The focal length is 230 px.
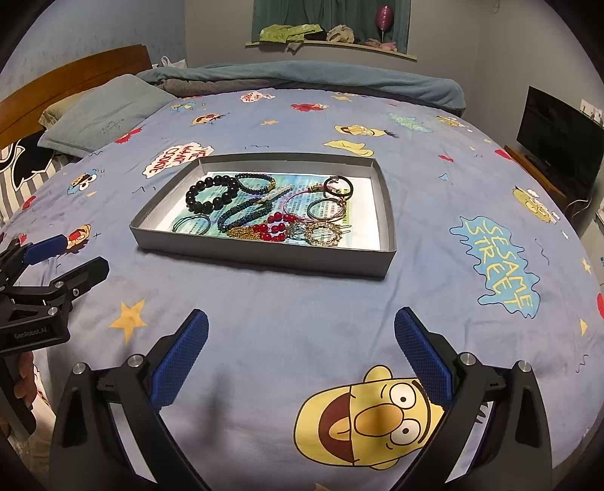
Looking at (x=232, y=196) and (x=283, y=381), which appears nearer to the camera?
(x=283, y=381)

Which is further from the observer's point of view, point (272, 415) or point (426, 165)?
point (426, 165)

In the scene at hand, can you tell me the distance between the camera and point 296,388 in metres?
0.143

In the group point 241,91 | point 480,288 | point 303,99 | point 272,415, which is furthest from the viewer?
point 241,91

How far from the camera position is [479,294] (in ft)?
0.623

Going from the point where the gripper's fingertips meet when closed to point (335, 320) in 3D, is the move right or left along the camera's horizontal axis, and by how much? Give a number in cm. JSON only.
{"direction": "right", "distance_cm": 2.8}

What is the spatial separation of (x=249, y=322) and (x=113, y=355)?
151 millimetres

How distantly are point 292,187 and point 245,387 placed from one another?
260 millimetres

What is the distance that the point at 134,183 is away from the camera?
0.365 meters

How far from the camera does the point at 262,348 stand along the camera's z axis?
16.4 centimetres

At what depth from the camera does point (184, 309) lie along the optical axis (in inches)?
7.46

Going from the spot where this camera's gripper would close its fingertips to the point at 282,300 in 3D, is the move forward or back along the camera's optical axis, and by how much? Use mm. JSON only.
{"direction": "forward", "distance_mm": 65}

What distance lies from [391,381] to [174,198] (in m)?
0.353

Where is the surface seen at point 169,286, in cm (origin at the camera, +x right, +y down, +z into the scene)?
(-13.1, 3.9, 20.7)

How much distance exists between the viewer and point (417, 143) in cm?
46.7

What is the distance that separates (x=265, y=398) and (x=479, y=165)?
618 mm

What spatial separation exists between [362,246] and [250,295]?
4.83 inches

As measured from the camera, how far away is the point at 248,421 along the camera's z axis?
0.129m

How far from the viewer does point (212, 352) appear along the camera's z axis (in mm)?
162

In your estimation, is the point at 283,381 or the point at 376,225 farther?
the point at 376,225

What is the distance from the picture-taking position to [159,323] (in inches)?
7.08

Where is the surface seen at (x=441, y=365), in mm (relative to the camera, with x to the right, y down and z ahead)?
(52, 43, 65)

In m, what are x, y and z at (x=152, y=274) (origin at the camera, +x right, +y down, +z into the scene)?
(-0.160, 0.029, 0.217)

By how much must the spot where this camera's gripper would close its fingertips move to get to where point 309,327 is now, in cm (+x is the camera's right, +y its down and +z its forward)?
(0.7, 2.6, 4.5)

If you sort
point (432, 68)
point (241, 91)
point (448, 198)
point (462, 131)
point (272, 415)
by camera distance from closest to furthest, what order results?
1. point (272, 415)
2. point (448, 198)
3. point (462, 131)
4. point (241, 91)
5. point (432, 68)

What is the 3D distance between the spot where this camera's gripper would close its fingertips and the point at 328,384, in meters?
0.065

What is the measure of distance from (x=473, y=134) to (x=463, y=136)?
11.7 cm
